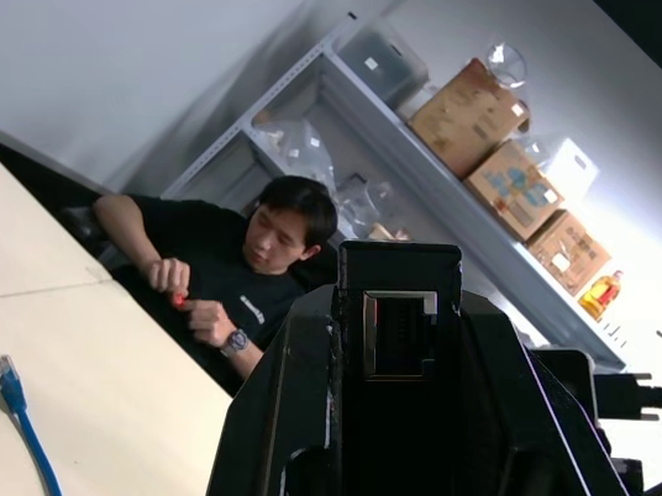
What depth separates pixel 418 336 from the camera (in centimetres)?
8.4

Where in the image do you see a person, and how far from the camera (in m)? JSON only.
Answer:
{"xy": [242, 274], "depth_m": 1.046}

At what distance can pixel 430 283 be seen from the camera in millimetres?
87

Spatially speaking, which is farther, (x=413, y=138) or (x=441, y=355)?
(x=413, y=138)

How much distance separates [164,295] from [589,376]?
83.8 centimetres

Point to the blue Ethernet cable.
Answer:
[41, 459]

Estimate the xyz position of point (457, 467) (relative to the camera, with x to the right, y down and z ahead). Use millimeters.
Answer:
(21, 37, 80)

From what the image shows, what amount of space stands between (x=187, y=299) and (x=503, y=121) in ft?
3.494

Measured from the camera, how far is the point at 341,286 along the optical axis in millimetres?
89

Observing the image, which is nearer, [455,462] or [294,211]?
[455,462]

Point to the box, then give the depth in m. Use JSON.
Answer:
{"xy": [400, 274], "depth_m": 0.088}

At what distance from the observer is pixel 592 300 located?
161.7 cm

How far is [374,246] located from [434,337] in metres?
0.020

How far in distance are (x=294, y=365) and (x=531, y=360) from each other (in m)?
0.036

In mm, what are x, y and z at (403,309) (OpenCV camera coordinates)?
(13, 11, 86)

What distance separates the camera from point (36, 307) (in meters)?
0.454

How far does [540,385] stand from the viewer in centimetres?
6.7

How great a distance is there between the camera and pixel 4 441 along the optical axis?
0.291 metres

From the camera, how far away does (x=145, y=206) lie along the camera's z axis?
3.384 ft

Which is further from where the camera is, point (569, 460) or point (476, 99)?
point (476, 99)
